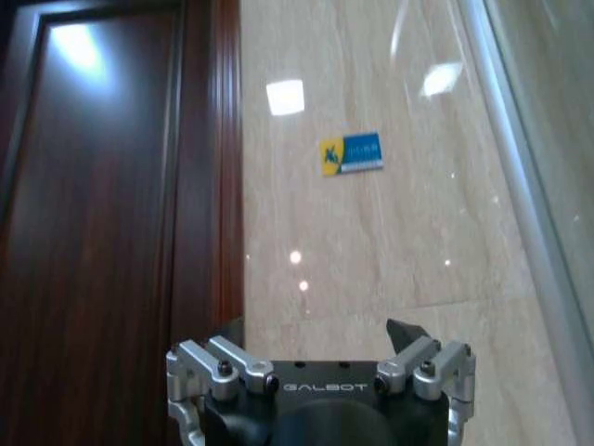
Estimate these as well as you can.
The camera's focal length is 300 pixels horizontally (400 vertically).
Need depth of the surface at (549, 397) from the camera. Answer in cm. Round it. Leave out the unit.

47

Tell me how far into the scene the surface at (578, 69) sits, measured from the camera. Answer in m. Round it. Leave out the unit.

0.55

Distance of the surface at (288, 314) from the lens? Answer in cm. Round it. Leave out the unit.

54

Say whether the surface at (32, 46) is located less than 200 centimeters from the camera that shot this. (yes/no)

yes

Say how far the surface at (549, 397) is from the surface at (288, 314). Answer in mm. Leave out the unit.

433

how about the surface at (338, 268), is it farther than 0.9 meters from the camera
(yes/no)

no

